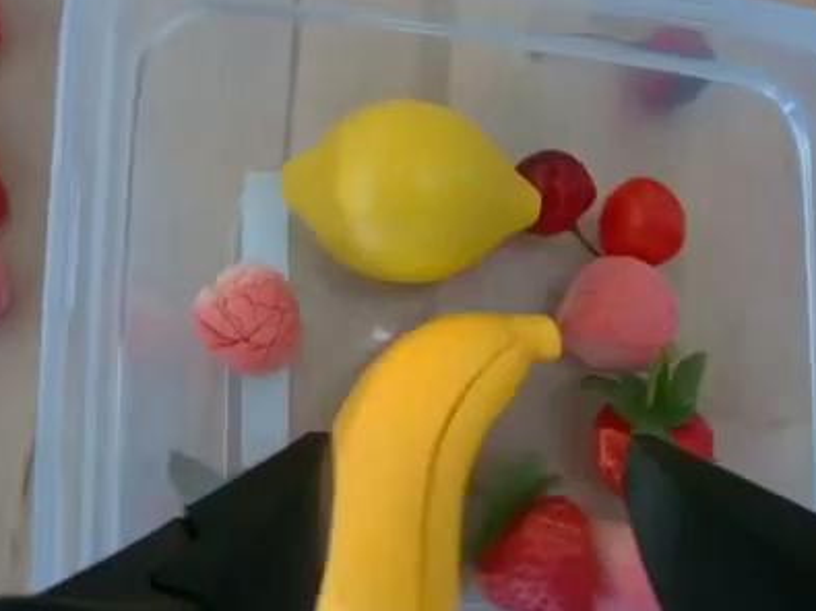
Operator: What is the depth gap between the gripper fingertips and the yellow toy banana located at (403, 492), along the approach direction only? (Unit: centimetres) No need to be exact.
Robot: It's 3 cm.
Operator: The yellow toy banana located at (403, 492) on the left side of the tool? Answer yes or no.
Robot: yes
